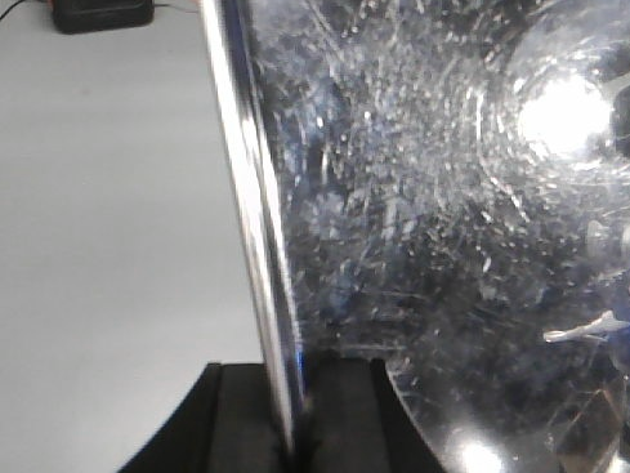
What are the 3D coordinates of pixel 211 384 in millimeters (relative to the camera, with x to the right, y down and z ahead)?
(-17, 24, 104)

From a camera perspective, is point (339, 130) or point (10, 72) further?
point (10, 72)

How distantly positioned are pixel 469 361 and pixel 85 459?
130.0 cm

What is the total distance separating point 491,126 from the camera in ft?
0.48

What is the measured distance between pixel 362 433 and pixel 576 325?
0.10 m

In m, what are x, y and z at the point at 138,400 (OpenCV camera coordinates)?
(-0.389, 0.360, 1.400)

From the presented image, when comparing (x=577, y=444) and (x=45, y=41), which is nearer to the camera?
(x=577, y=444)

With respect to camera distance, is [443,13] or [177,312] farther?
[177,312]

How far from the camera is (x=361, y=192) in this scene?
137 mm

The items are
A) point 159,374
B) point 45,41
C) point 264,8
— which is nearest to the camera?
point 264,8

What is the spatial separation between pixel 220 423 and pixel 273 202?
0.05 m

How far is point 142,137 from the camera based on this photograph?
178.2cm

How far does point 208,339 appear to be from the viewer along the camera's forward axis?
153.2 cm

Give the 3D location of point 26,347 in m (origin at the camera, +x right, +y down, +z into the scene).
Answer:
(-0.615, 0.236, 1.344)

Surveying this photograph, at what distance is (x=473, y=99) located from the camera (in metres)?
0.14

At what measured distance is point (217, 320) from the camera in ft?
5.12

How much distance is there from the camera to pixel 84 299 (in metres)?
1.43

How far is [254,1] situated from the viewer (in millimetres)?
125

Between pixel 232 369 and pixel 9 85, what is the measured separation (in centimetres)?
198.4

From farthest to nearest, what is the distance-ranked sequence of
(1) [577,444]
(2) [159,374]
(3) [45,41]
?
1. (3) [45,41]
2. (2) [159,374]
3. (1) [577,444]

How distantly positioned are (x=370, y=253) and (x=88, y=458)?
1325 millimetres

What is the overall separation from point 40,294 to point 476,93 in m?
1.46

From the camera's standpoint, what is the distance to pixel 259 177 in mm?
128
